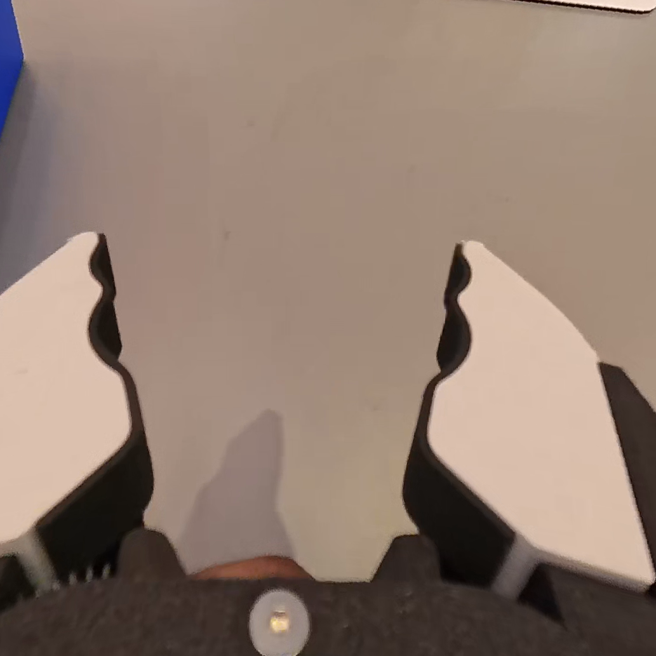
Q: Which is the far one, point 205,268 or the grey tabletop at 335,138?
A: The grey tabletop at 335,138
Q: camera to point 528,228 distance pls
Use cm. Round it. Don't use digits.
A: Thirty-one centimetres
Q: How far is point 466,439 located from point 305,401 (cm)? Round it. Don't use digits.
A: Sixteen centimetres
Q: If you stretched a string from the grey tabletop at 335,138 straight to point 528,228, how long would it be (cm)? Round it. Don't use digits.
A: Thirteen centimetres
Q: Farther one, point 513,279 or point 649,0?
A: Point 649,0
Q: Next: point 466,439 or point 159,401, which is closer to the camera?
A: Point 466,439
